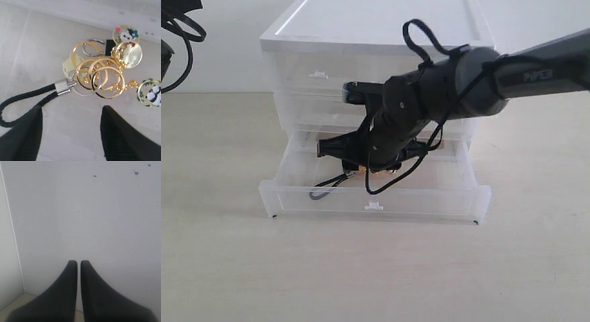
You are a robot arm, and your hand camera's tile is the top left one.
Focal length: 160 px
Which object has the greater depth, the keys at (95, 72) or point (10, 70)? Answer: point (10, 70)
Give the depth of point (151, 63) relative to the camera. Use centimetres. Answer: 16.7
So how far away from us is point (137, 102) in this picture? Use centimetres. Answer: 16.7
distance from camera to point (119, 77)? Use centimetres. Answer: 16.3
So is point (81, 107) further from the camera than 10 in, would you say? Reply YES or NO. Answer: NO
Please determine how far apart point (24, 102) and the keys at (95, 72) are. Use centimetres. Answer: 9.3
